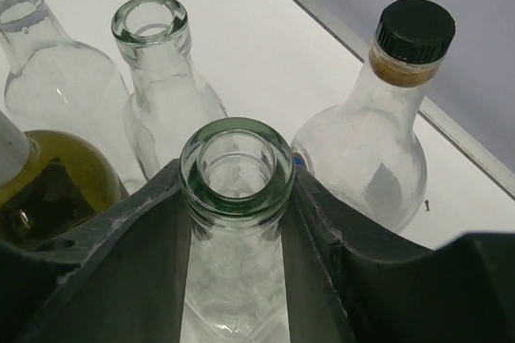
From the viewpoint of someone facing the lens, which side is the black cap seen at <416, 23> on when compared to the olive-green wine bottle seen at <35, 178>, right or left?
left
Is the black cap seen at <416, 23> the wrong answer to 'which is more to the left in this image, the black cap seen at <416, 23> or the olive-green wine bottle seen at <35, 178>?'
yes
